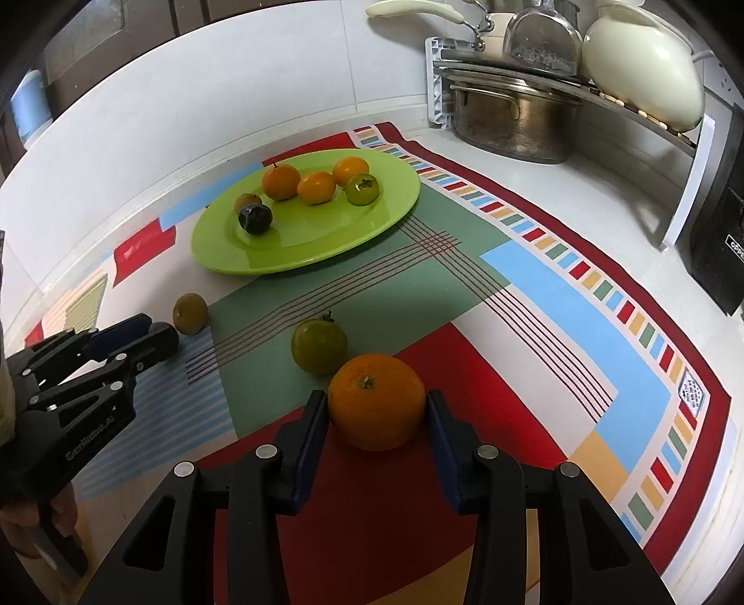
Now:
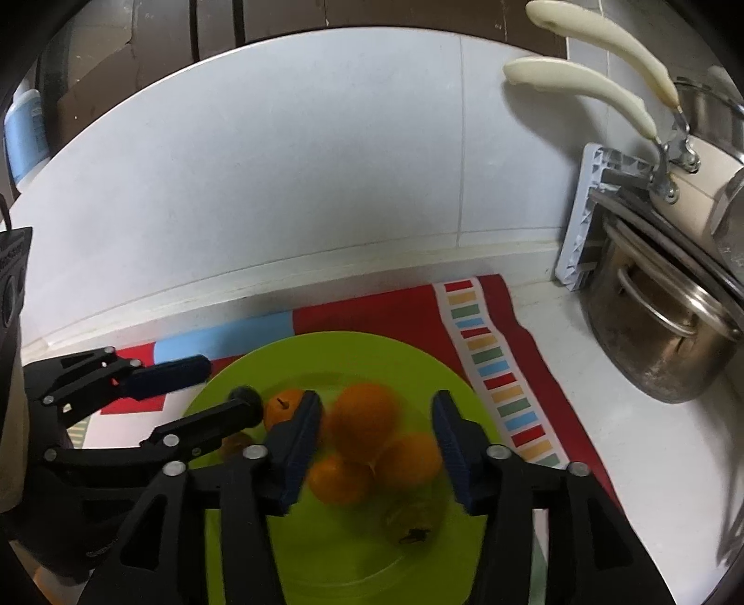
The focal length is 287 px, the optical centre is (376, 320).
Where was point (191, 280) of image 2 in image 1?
[187, 162]
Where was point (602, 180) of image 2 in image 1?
[443, 57]
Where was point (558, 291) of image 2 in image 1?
[435, 130]
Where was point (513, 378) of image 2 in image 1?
[407, 156]
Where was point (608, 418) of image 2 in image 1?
[482, 164]
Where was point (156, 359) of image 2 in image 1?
[162, 225]
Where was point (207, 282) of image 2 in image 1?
[199, 160]
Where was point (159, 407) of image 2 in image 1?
[171, 244]
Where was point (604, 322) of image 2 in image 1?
[465, 127]
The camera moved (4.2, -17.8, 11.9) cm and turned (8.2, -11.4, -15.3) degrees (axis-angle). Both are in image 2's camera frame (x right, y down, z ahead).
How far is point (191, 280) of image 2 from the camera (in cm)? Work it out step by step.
In image 1: (187, 162)
Lens distortion: too large to triangulate
Depth by eye ≈ 22.6 cm
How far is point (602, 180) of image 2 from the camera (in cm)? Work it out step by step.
In image 1: (443, 57)
Lens distortion: too large to triangulate
Depth by eye ≈ 18.2 cm
